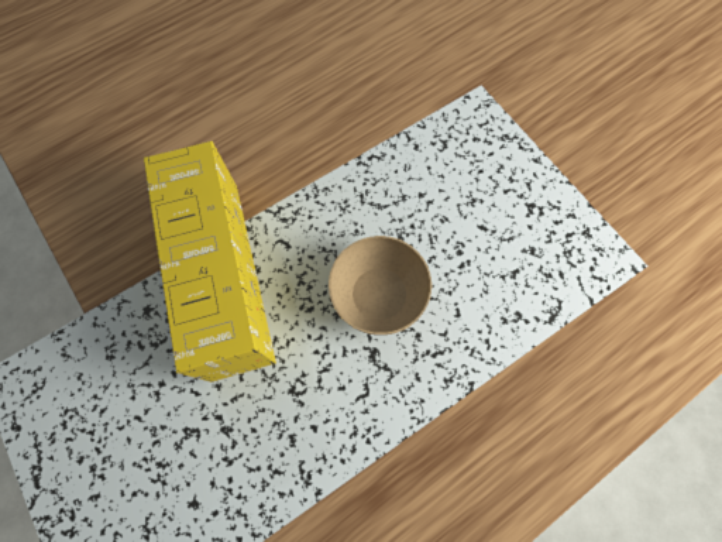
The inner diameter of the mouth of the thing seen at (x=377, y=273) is 3in.
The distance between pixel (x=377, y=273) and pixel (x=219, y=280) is 6in.
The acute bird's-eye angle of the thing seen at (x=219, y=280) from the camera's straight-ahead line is 14°.
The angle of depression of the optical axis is 71°.
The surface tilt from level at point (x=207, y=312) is 0°.
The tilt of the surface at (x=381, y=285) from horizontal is 0°.
